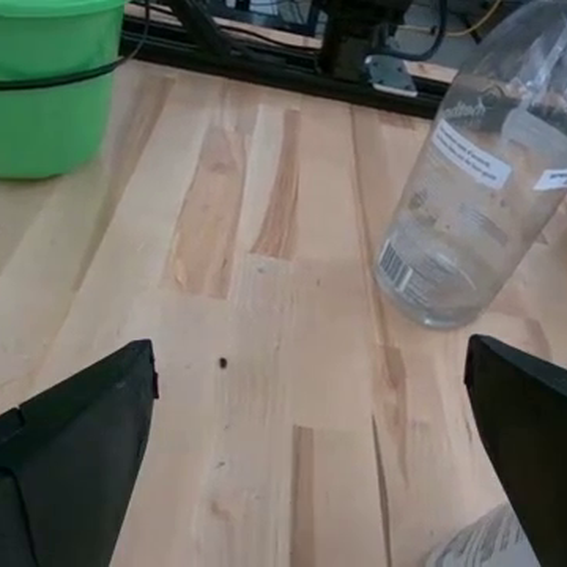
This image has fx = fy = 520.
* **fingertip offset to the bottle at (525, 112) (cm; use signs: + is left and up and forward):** (-10.7, 4.5, 15.7)
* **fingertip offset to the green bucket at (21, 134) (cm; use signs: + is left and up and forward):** (17.3, 2.8, 24.1)
